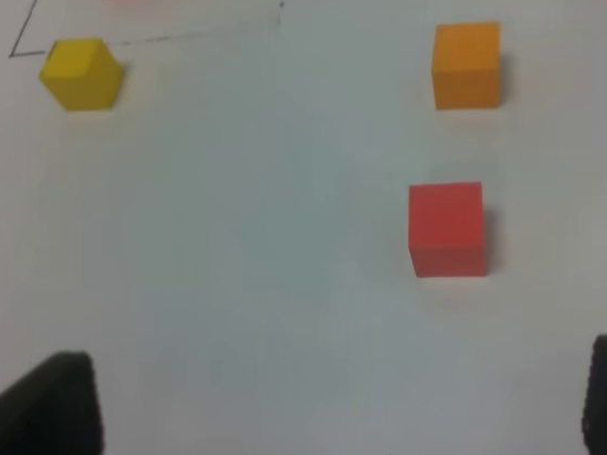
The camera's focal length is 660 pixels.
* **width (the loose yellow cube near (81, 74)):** 6.1 centimeters
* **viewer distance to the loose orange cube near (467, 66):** 41.3 centimeters
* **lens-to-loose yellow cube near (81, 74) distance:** 49.2 centimeters
